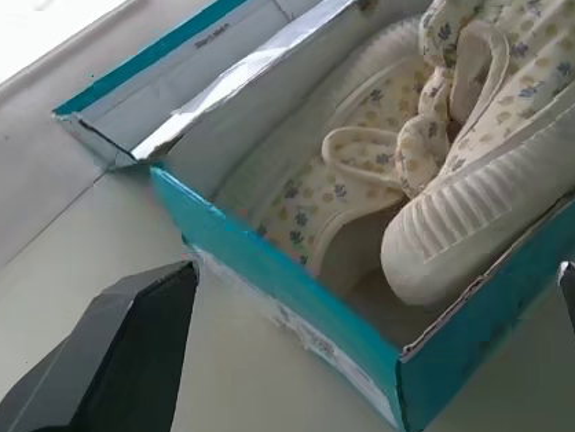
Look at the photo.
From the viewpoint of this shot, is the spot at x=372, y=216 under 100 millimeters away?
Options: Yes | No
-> No
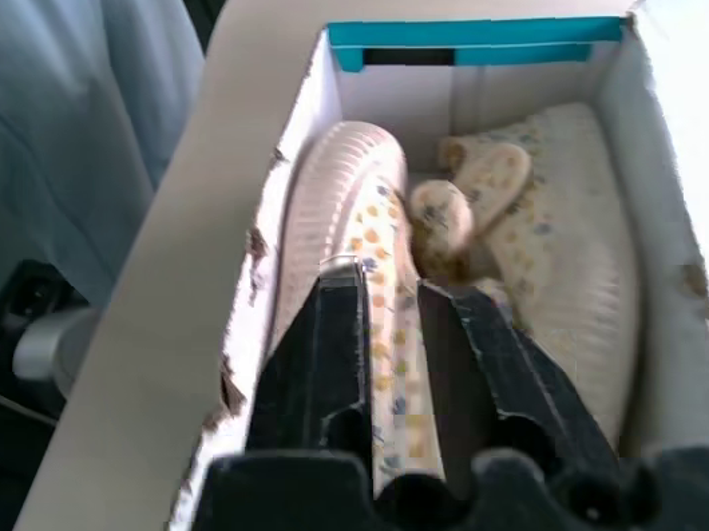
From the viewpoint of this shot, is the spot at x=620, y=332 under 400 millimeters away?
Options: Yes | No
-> Yes
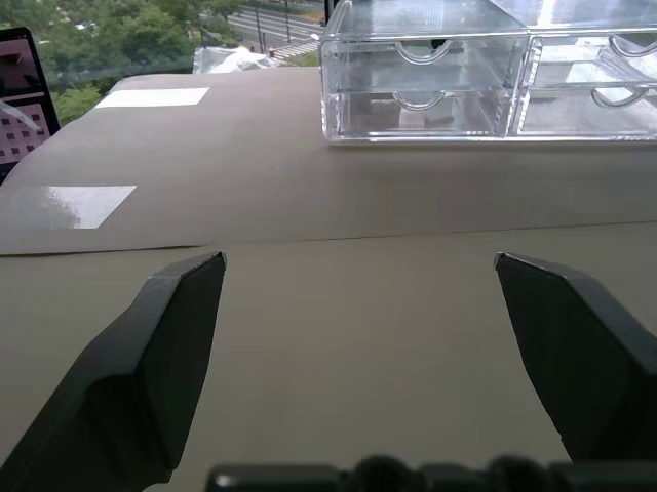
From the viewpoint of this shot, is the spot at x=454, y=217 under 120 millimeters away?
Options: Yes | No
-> No
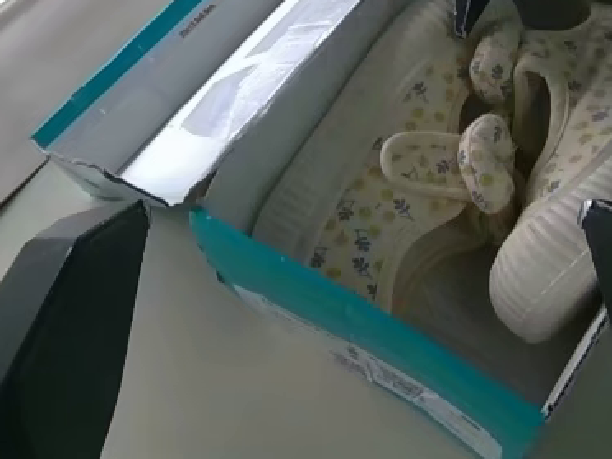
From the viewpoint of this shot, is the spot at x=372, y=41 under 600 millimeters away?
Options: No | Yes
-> Yes
